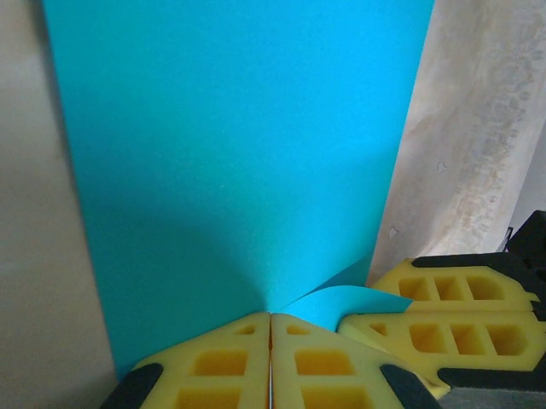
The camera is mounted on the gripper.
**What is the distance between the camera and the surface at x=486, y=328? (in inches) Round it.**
4

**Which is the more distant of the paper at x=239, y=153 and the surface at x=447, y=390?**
surface at x=447, y=390

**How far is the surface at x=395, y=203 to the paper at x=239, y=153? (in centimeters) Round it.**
9

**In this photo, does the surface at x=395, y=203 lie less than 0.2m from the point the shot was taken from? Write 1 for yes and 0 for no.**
1

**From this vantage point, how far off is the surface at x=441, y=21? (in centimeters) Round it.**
12

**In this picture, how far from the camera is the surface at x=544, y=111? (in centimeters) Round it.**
42

